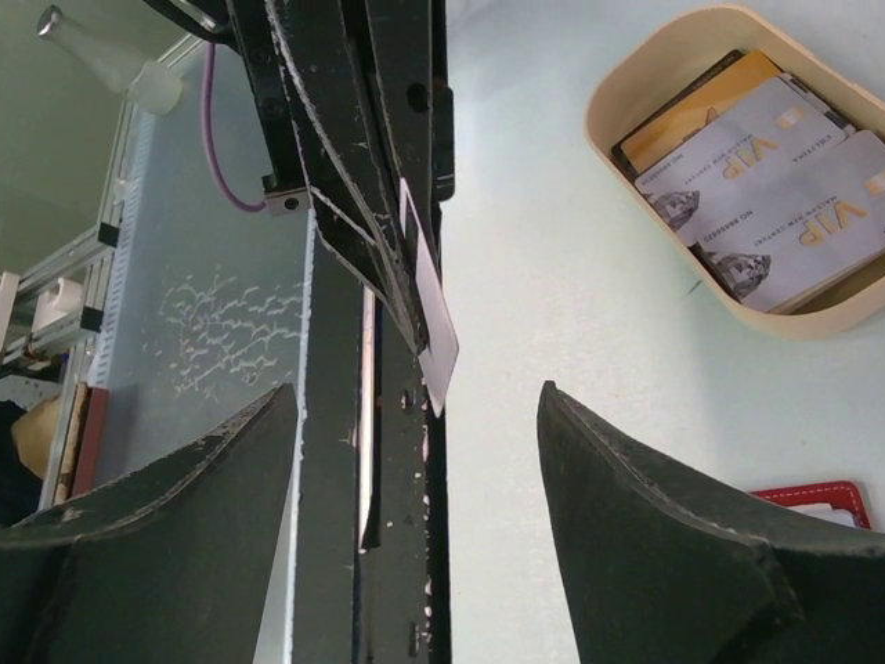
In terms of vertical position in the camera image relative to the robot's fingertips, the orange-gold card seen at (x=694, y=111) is further up.
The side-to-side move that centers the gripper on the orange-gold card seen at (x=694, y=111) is 15.7 cm right.
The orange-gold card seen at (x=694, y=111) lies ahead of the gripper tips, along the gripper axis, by 22.6 cm.
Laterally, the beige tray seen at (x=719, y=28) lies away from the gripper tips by 16.7 cm right.
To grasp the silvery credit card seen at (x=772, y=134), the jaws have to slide right.
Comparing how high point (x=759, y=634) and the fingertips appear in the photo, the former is lower.
